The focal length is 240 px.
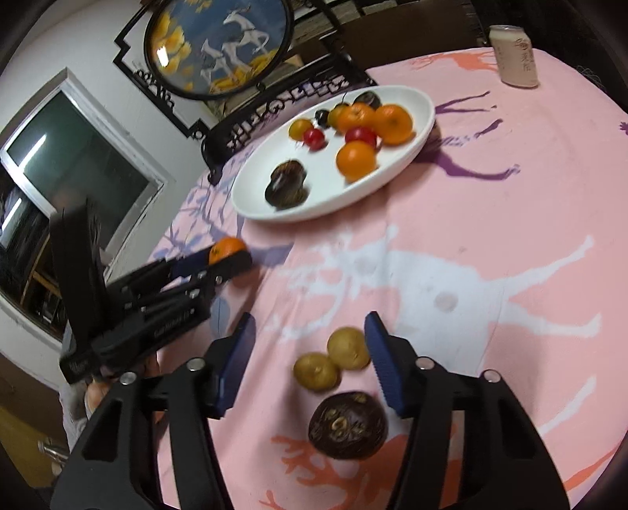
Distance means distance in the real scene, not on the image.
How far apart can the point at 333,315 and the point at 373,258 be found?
0.157 ft

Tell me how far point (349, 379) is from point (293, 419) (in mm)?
45

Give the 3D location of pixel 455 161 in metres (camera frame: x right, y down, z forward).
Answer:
(0.125, -0.082, 0.169)

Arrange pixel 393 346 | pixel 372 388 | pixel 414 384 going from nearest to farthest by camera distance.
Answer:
pixel 414 384 < pixel 393 346 < pixel 372 388

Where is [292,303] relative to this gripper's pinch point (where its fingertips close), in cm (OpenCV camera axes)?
(-1.5, 0.0, 5.2)

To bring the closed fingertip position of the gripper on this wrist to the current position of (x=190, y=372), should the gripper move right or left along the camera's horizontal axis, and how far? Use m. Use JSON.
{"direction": "left", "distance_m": 0.044}

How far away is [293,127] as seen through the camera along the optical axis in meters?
0.31

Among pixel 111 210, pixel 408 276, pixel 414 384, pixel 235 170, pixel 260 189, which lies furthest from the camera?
pixel 111 210

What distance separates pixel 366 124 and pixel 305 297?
0.19 meters

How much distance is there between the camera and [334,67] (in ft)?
1.18

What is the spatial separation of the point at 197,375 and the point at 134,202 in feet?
4.75

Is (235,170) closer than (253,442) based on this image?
No

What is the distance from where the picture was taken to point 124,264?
1.00 metres

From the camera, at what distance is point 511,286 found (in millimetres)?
101

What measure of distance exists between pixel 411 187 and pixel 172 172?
54.37 inches

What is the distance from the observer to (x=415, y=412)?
2.38 inches

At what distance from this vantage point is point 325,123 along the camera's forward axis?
30.9cm

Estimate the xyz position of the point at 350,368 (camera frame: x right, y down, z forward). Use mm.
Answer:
(21, 61, 120)

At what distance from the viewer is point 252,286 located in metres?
0.22

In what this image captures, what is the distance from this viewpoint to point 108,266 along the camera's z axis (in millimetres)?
968

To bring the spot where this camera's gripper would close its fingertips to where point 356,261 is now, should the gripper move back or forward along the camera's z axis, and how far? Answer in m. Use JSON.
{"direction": "forward", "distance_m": 0.042}

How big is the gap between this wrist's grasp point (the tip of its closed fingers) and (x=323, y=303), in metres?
0.04

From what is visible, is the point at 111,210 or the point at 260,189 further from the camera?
the point at 111,210

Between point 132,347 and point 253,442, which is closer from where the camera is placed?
point 132,347

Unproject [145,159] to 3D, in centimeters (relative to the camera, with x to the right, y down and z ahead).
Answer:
(-93.7, -55.1, 105.5)

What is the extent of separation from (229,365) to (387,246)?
12.5 cm

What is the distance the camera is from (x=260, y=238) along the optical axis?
251 mm
